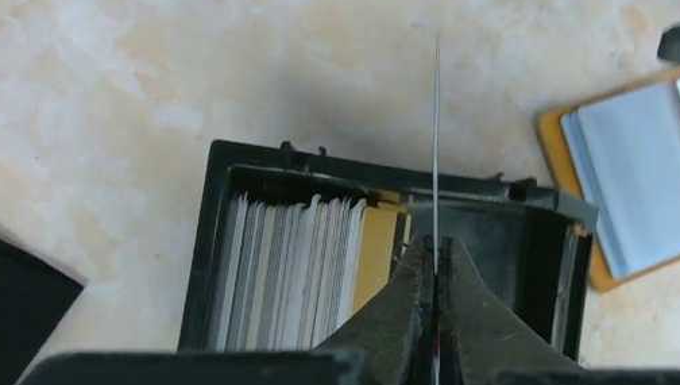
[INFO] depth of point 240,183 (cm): 24.8
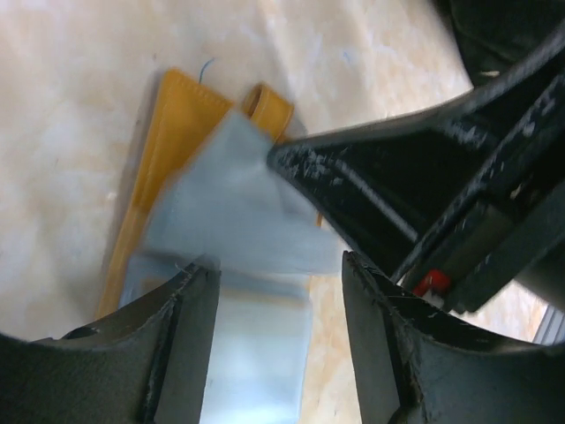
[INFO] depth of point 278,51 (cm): 20.1
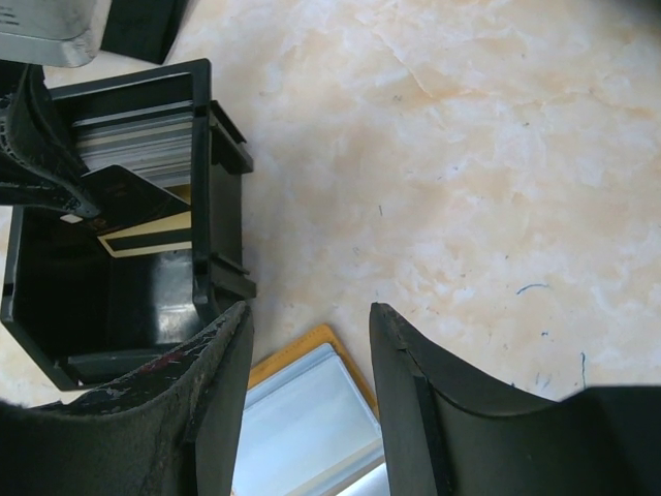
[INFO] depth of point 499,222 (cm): 28.1
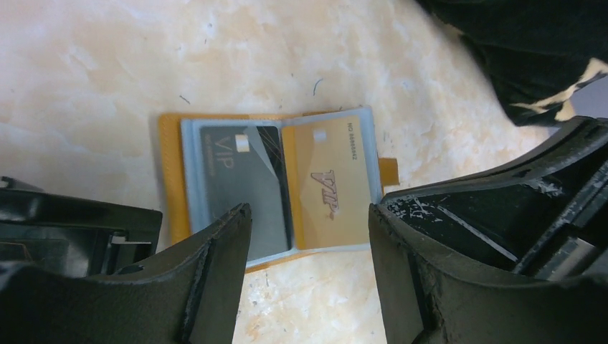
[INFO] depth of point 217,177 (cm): 19.0
